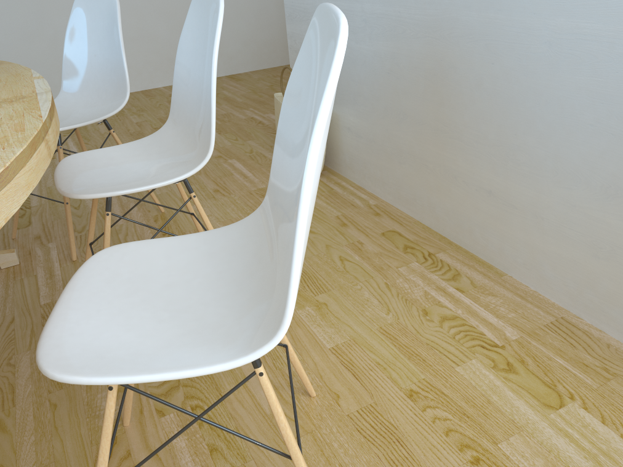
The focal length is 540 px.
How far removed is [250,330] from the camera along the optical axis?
81 cm

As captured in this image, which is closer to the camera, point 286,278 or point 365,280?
point 286,278

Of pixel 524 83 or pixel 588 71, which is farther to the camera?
pixel 524 83

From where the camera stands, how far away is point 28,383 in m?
1.45

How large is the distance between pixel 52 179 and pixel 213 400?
6.41 feet

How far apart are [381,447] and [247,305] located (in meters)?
0.51

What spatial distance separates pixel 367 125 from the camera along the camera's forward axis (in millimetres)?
2208

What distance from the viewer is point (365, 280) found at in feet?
5.74

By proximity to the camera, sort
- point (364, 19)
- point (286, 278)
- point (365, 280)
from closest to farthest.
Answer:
1. point (286, 278)
2. point (365, 280)
3. point (364, 19)

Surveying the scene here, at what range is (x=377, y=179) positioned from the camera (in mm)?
2263

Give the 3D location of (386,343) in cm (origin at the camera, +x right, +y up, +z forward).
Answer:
(20, -29, 148)

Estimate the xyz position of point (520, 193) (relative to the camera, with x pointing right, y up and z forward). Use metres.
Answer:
(0.60, 0.12, 1.57)

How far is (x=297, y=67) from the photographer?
2.97 feet

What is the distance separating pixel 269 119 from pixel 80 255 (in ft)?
5.74

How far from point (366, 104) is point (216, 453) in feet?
4.74

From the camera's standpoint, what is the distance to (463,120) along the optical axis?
66.4 inches

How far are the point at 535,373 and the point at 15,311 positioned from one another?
154cm

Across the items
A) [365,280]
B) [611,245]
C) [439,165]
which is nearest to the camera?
[611,245]

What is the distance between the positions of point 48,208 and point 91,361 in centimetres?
194

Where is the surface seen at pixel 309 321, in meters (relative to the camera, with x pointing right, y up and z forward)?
(-0.01, -0.25, 1.59)

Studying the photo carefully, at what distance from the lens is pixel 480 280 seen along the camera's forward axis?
5.58 feet

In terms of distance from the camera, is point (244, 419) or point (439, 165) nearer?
point (244, 419)

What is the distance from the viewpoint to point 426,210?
6.59ft
